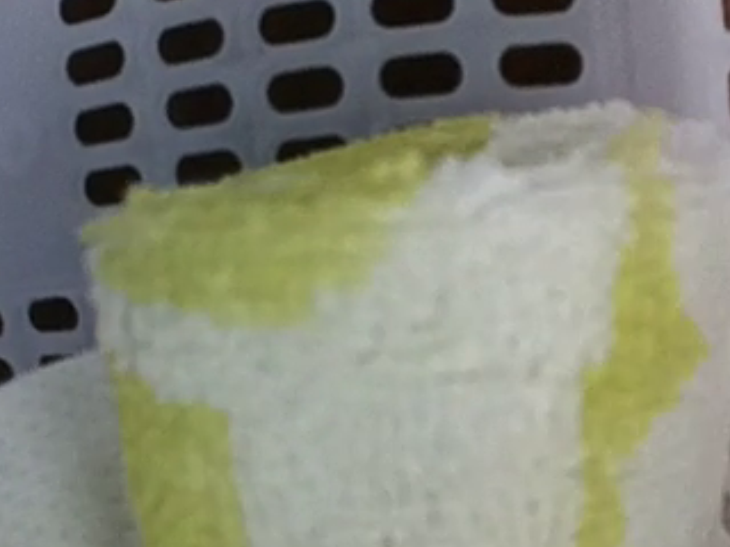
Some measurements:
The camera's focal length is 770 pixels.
From the lens, the spot at (x=69, y=108) is about 11.1 centimetres away.
Looking through the camera, the spot at (x=411, y=78) is about 10.1 centimetres away.
The depth of the spot at (x=315, y=69) is 10.3 centimetres.
The depth of the spot at (x=288, y=14) is 10.2 centimetres.
The range from the camera to the spot at (x=30, y=265) is 11.9 centimetres.
The direct distance between the spot at (x=69, y=108) and the spot at (x=30, y=265) works out to 2.7 centimetres.
The distance between the camera and the spot at (x=185, y=151) comes out to 10.9 centimetres.
Looking through the camera, the spot at (x=302, y=35) is about 10.3 centimetres away.
